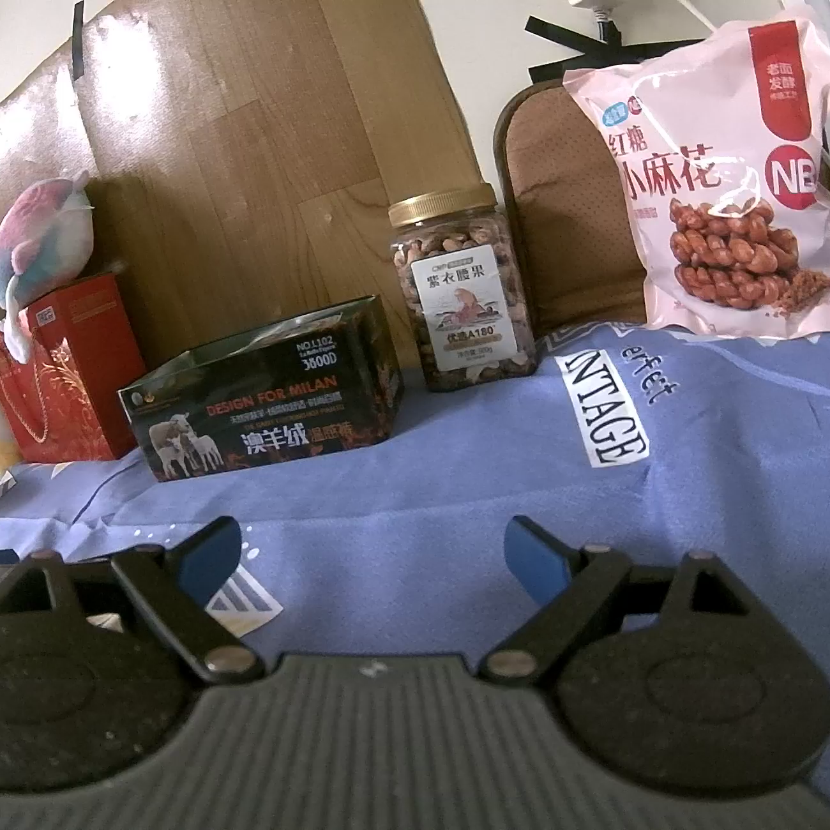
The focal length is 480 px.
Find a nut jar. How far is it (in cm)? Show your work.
Position in the image: (459, 275)
Opposite edges: (406, 302), (520, 273)
Size in pixels = sqrt((520 - 406)**2 + (302 - 273)**2) = 118 px
Real size ~ 8.9 cm
Depth = focal length * real size / size in pixels = 480 * 8.9 / 118 = 36.2 cm
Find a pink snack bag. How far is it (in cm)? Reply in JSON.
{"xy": [710, 131], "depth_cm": 21.3}
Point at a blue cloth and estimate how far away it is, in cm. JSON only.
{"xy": [767, 468], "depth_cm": 14.6}
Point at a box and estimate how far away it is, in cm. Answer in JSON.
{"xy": [306, 384], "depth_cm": 30.4}
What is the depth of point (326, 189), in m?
0.42
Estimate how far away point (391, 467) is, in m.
0.27
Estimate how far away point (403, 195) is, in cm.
41.0
